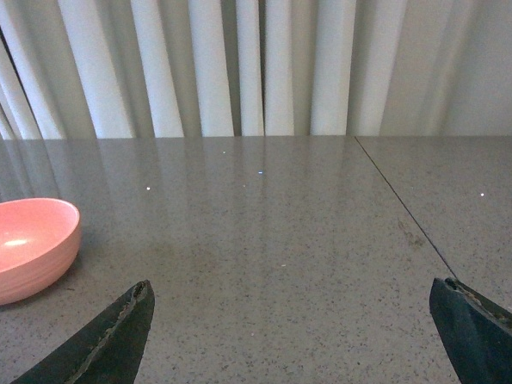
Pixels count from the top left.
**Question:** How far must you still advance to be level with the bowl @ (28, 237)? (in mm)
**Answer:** Around 241 millimeters forward.

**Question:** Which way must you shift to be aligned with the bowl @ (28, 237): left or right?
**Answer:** It's left for the bowl @ (28, 237).

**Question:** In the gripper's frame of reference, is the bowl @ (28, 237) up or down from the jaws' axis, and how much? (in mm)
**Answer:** The gripper should go 149 millimeters down.

